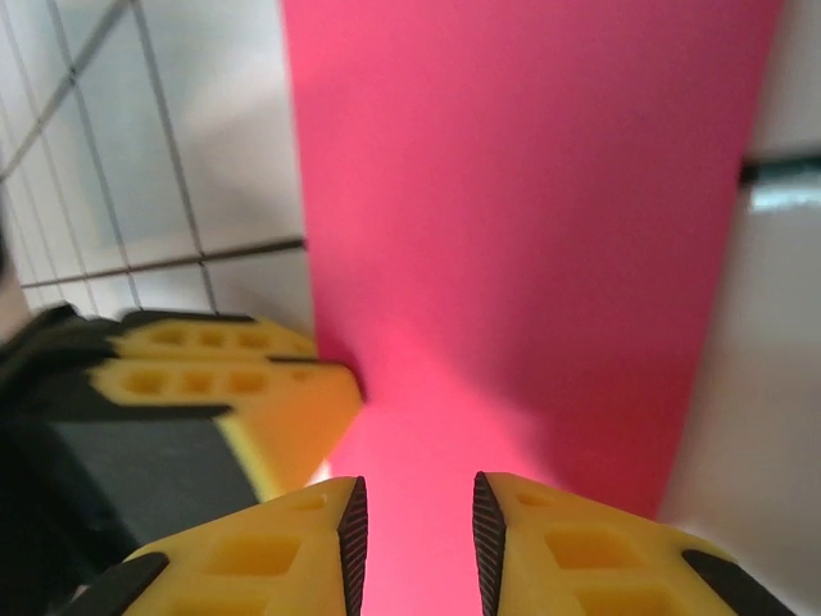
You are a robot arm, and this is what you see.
lateral and vertical TCP move to the red paper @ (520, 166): Right 18 mm / up 55 mm.
Image vertical correction to aim the jaws at the white tile @ (116, 84): Up.
the white tile @ (116, 84) left-right relation to gripper: Left.
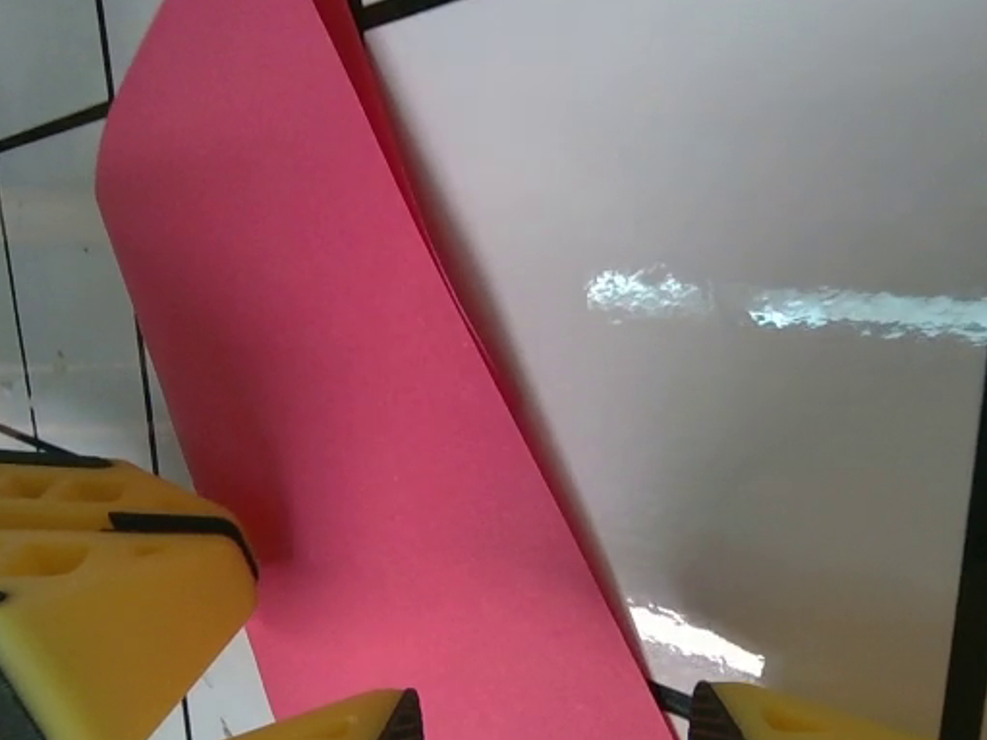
lateral and vertical TCP move to the red paper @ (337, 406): Left 41 mm / up 14 mm.
Image vertical correction to aim the jaws at the white tile @ (35, 22): Up.
the white tile @ (35, 22) left-right relation to gripper: Left.
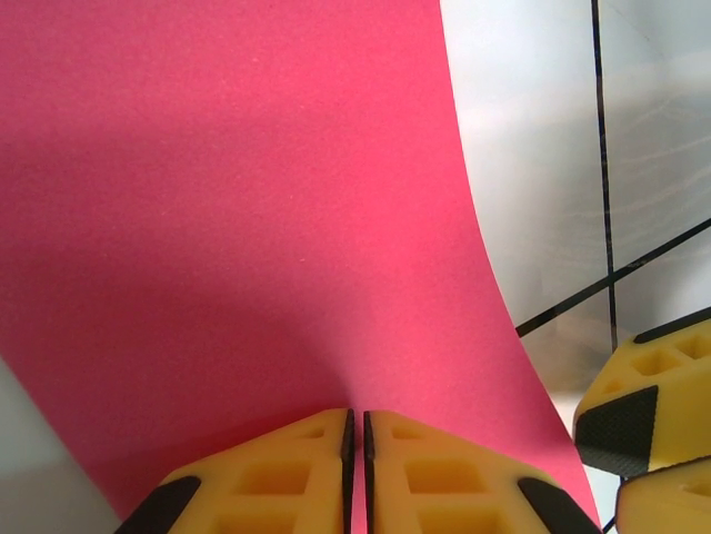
lateral and vertical TCP move to the red paper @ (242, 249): Left 22 mm / up 39 mm.
the white tile @ (670, 288) left-right relation to gripper: Right.
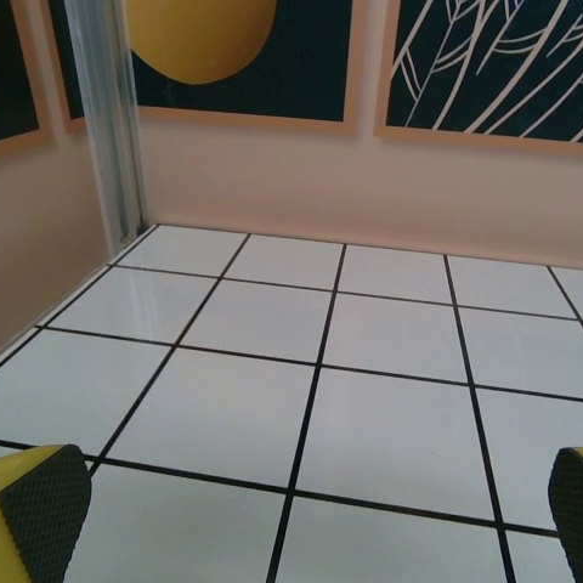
the white tile @ (389, 440) left-right relation to gripper: Right.
